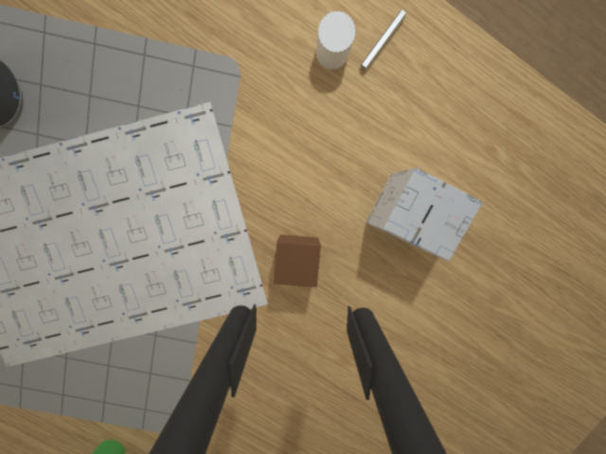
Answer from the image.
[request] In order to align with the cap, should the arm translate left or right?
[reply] Should be right.
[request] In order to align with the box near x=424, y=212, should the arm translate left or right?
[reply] Should be right.
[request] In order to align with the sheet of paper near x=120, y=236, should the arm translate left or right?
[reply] Should be left.
